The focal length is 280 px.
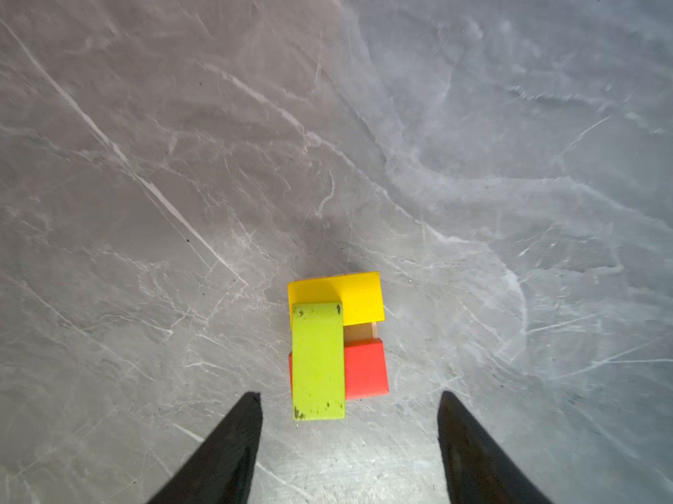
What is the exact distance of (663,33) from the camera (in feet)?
0.887

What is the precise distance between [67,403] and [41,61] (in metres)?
0.286

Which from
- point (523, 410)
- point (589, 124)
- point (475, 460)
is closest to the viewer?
point (475, 460)

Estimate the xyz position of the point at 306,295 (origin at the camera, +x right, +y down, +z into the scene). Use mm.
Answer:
(-19, 26, 182)

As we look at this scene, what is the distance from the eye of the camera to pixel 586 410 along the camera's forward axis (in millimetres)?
229

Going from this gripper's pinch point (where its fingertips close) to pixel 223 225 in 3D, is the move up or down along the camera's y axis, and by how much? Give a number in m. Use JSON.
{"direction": "up", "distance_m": 0.071}

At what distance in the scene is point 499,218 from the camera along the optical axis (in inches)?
9.81

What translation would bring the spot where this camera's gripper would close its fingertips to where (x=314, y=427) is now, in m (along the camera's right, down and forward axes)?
(-0.021, 0.082, 0.136)

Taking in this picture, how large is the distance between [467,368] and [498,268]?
8.5 centimetres

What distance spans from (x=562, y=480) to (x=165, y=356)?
33.5cm

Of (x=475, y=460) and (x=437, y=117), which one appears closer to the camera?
(x=475, y=460)

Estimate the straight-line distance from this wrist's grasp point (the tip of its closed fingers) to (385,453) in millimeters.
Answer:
171

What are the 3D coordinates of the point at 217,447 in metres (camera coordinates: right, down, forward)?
(-0.029, 0.045, 0.071)

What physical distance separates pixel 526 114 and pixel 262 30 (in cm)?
26.5

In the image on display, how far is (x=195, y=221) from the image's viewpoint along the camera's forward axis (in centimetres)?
25.1

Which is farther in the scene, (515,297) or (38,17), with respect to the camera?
(38,17)

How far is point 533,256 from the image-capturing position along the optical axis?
245 millimetres

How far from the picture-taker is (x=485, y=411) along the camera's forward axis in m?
0.230

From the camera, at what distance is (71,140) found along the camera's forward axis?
0.857 feet

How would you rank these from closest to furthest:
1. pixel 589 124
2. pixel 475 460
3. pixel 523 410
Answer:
pixel 475 460, pixel 523 410, pixel 589 124

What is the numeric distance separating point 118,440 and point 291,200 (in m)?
0.224

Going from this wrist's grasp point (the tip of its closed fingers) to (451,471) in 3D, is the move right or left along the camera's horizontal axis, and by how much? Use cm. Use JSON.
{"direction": "right", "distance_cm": 3.1}

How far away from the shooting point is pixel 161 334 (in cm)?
24.1

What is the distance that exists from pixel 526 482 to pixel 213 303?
233mm

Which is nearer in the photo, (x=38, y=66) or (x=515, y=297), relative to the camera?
(x=515, y=297)

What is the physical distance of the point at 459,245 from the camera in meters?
0.246

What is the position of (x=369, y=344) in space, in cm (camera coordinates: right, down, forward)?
(2.1, 5.4, 17.9)
